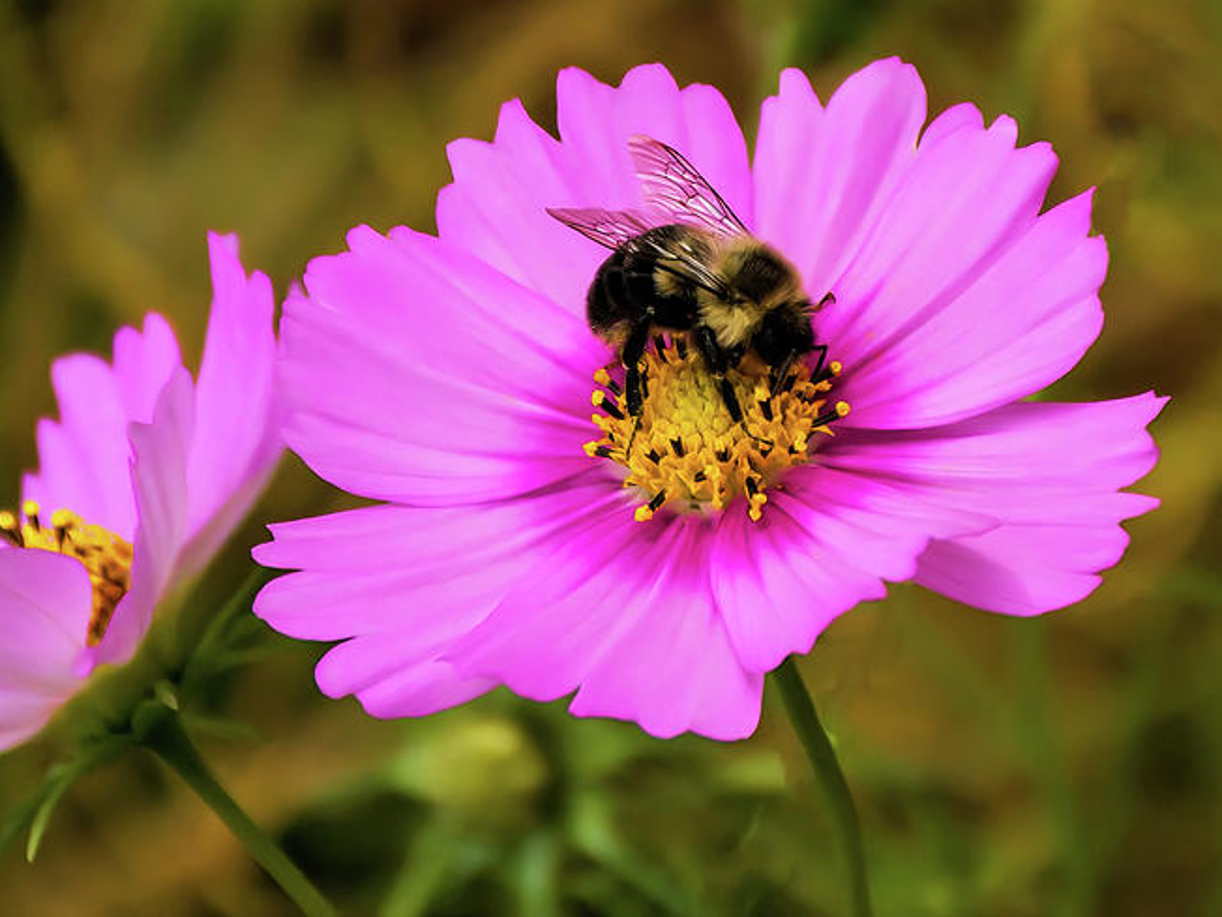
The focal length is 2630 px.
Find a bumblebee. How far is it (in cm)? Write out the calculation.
Location: (692, 278)
Endpoints: (546, 210), (789, 372)
Apparent span = √((789 - 546)² + (372 - 210)²) = 292 px
Physical span ≈ 2.0 cm
Distance = focal length · physical span / apparent span = 2630 · 2.0 / 292 = 18.0 cm
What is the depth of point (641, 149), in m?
0.178
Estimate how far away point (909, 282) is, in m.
0.172
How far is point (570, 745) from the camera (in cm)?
22.5
